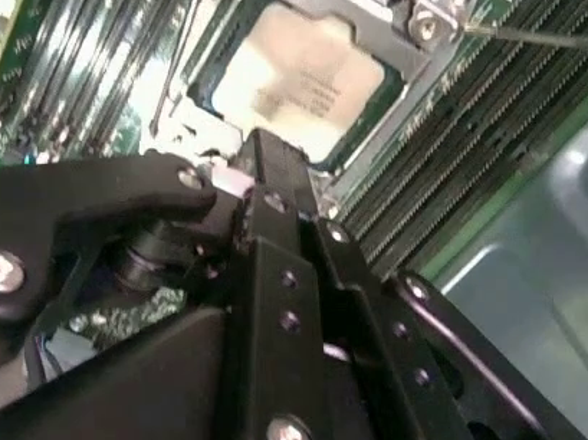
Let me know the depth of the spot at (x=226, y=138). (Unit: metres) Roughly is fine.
0.19

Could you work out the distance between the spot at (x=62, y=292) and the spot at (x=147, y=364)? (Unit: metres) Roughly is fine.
0.03

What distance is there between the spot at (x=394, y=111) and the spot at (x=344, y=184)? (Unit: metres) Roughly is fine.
0.03

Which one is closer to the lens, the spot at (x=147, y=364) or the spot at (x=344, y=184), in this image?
spot at (x=147, y=364)

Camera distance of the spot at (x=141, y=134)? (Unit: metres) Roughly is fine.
0.19

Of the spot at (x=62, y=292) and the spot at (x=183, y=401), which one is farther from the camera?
spot at (x=62, y=292)

